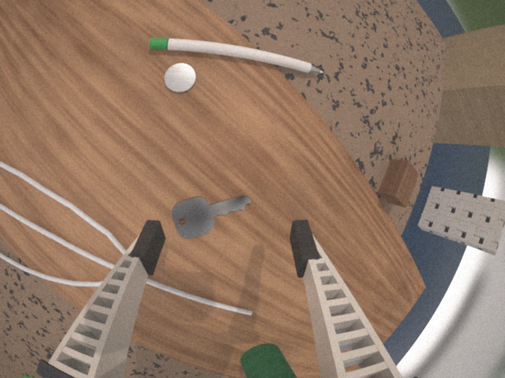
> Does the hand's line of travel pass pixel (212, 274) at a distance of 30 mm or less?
nope
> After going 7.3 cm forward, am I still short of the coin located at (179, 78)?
nope
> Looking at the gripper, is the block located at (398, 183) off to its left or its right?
right
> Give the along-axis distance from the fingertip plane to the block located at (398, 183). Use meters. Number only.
0.060
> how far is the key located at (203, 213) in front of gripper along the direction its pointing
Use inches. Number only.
1.1
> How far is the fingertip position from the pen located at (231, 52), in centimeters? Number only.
10.1
